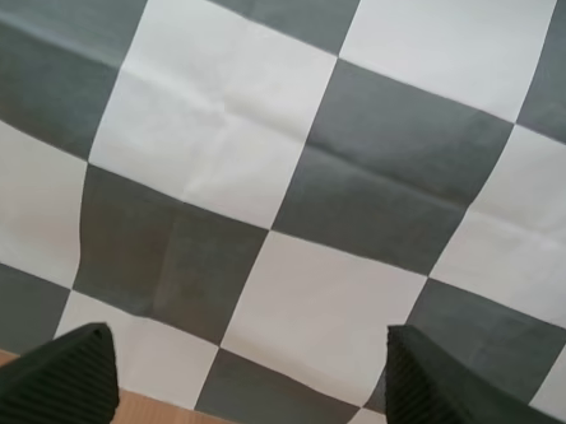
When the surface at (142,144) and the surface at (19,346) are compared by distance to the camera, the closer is the surface at (142,144).
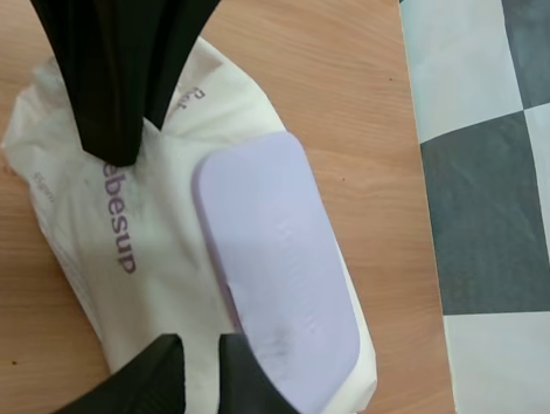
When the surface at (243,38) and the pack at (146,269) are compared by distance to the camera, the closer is the pack at (146,269).
